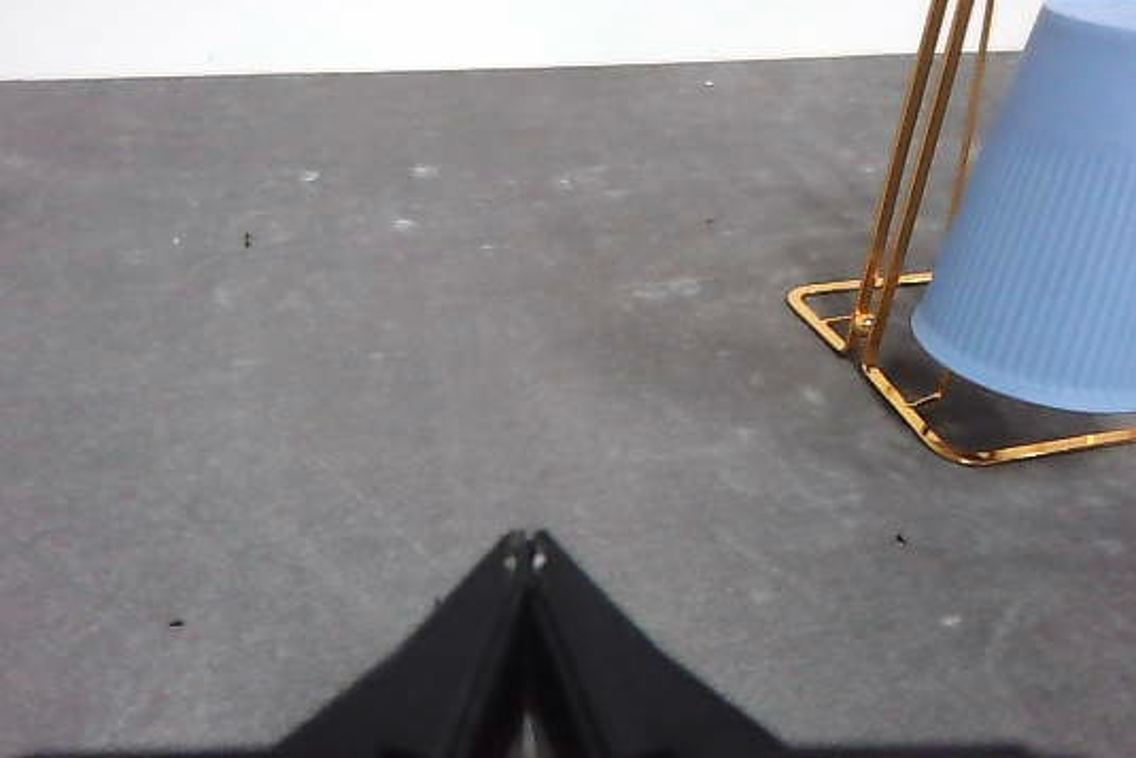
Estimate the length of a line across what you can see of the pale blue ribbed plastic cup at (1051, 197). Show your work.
Physical size ≈ 12.1 cm
Edges: (1051, 1), (1051, 404)
Size in pixels = 404 − 1 = 403 px
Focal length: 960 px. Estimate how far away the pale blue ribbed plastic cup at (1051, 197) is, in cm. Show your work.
Depth = focal length × physical size ÷ size in pixels = 960 × 12.1 ÷ 403 = 28.8 cm
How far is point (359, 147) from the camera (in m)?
0.599
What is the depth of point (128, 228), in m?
0.496
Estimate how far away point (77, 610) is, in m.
0.282
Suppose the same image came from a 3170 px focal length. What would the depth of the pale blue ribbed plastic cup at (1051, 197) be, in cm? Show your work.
Depth = focal length × physical size ÷ size in pixels = 3170 × 12.1 ÷ 403 = 95.2 cm
